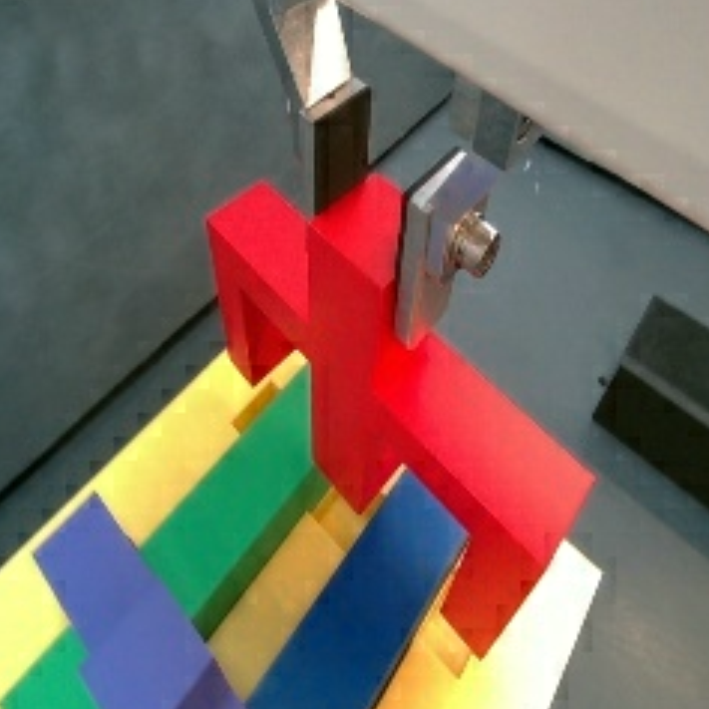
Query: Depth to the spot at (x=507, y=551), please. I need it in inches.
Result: About 5.3 inches.
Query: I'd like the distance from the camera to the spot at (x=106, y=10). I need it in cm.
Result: About 34.6 centimetres.
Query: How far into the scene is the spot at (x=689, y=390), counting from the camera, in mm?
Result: About 353 millimetres.
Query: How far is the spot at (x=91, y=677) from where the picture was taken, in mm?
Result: About 141 millimetres.
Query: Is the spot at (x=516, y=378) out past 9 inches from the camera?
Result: Yes.
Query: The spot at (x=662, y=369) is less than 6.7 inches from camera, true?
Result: No.
